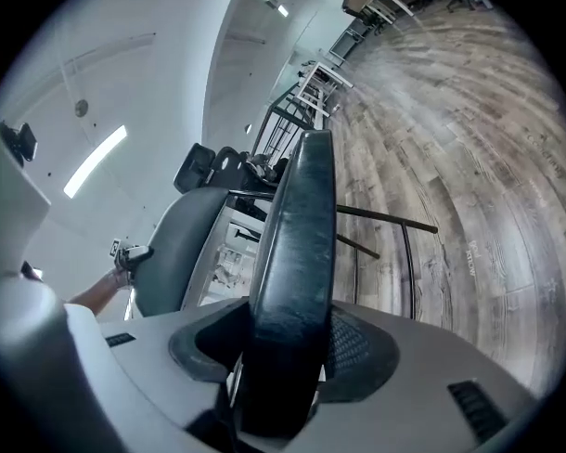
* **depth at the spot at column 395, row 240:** 53.5 cm
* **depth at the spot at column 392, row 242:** 54.4 cm
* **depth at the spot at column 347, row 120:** 145.0 cm
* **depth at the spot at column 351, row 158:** 111.6 cm
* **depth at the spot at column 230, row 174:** 88.4 cm
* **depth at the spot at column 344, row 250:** 82.2 cm
